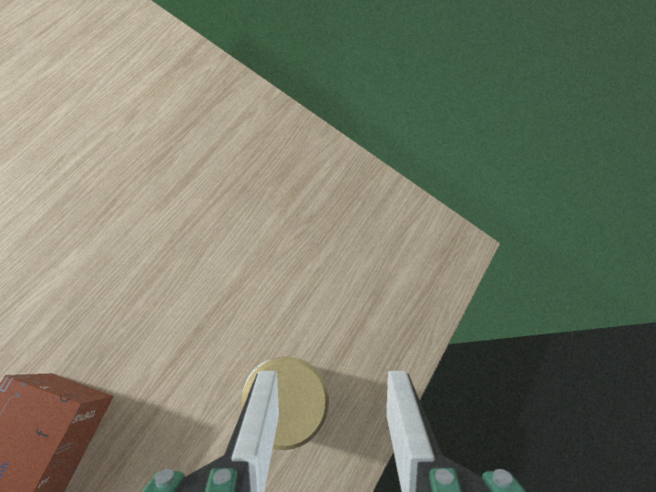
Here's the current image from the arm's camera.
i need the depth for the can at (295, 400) approx. 33.2 centimeters
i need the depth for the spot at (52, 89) approx. 48.3 centimeters
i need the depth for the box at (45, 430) approx. 31.5 centimeters
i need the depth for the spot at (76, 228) approx. 44.3 centimeters
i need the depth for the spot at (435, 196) approx. 165.5 centimeters
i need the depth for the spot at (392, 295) approx. 49.1 centimeters
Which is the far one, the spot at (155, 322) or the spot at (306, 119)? the spot at (306, 119)
